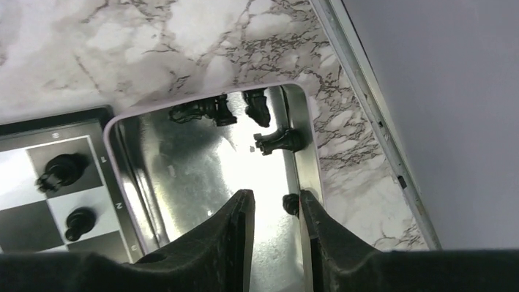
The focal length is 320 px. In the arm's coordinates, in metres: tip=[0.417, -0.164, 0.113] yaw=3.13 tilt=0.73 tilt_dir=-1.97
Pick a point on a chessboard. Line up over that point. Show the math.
Chessboard: pixel (21, 214)
Spot straight below the gripper: (240, 157)
Error right in the image ≈ -0.134 m
Error up in the image ≈ -0.021 m
Image right, in the arm's axes = (cos(yaw), sin(yaw)) = (cos(3.13), sin(3.13)) = (-1.000, 0.012)
Image up, in the arm's axes = (-sin(yaw), cos(yaw)) = (-0.012, -1.000)
Move = error right × image right + error up × image up = -0.134 × (-1.000, 0.012) + (-0.021) × (-0.012, -1.000) = (0.134, 0.019) m
Goal = tip + move = (0.417, -0.164) + (0.134, 0.019) = (0.551, -0.145) m
Length of the move = √(0.134² + 0.019²) = 0.135 m
Lined up to begin with (within 0.02 m)? 0.135 ≥ 0.02, so no
